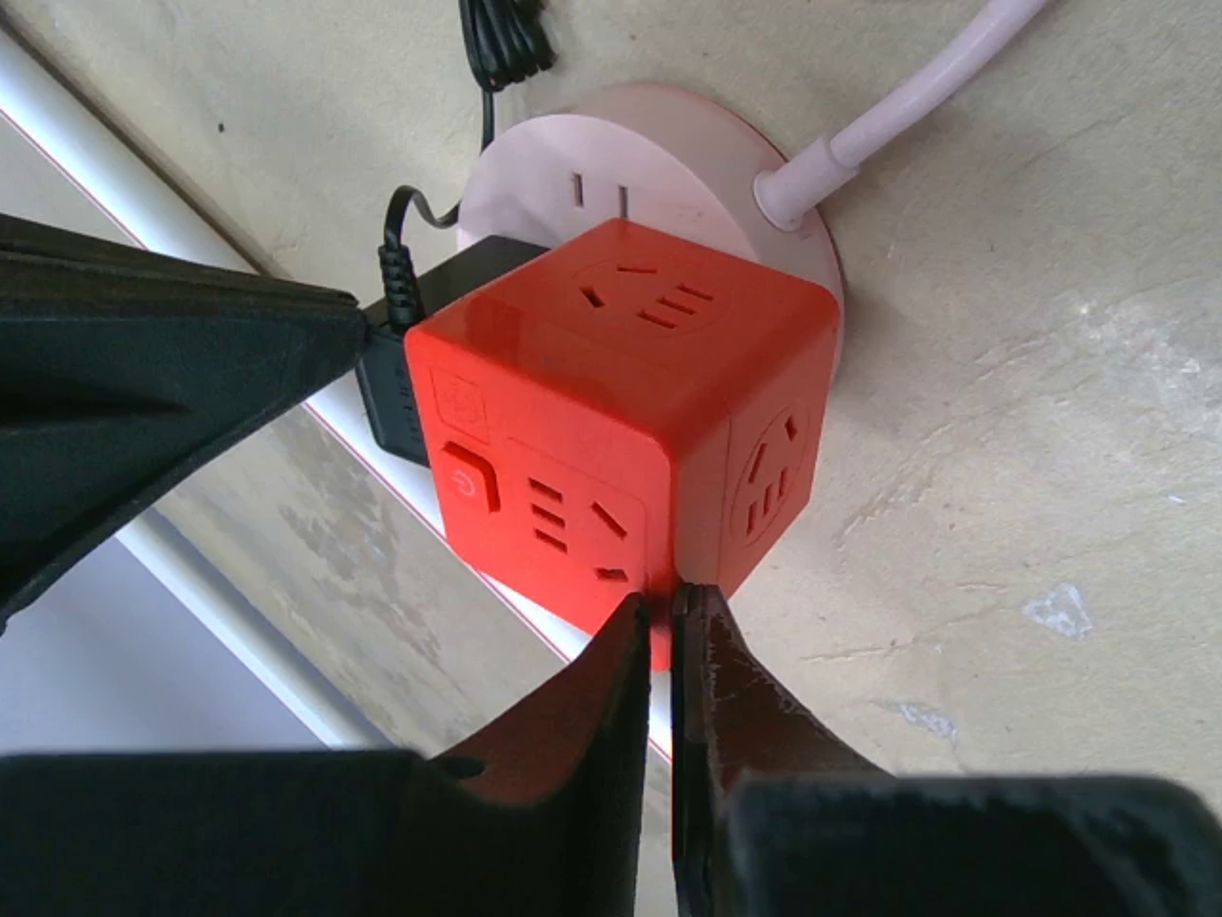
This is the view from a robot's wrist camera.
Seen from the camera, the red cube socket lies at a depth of 13.4 centimetres.
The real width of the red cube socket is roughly 7.9 centimetres.
